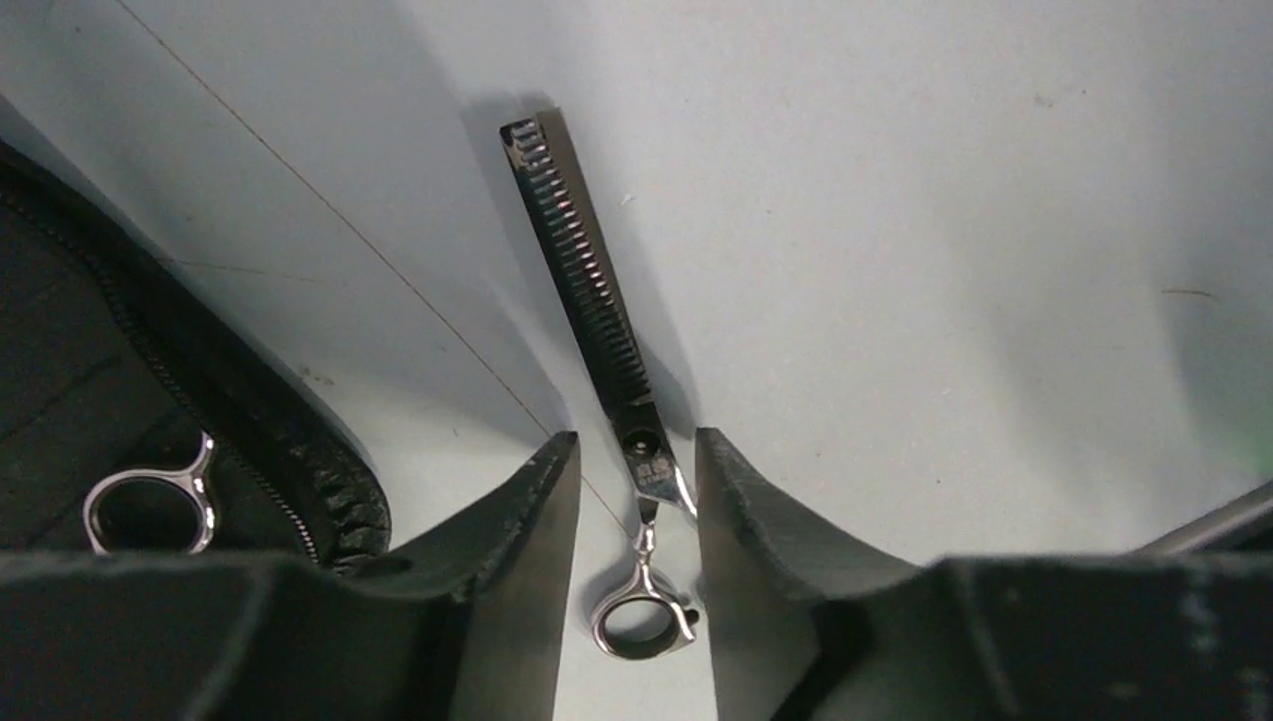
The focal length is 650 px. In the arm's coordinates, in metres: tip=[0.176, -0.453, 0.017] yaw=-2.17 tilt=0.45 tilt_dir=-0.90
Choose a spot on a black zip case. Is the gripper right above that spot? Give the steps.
Black zip case: at (92, 376)
Where the gripper would land: (634, 443)
Gap right in the picture ≈ -0.107 m
Gap up in the picture ≈ 0.025 m
Picture right, in the arm's axes = (cos(yaw), sin(yaw)) = (cos(-2.17), sin(-2.17)) = (-0.564, -0.826)
Picture up, in the arm's axes = (-sin(yaw), cos(yaw)) = (0.826, -0.564)
Move = gap right * picture right + gap up * picture up = -0.107 * (-0.564, -0.826) + 0.025 * (0.826, -0.564) = (0.081, 0.074) m
New position = tip + move = (0.176, -0.453) + (0.081, 0.074) = (0.257, -0.379) m
Distance to move = sqrt(0.081^2 + 0.074^2) = 0.110 m
Lined up (within 0.02 m)? 0.110 >= 0.02, so no
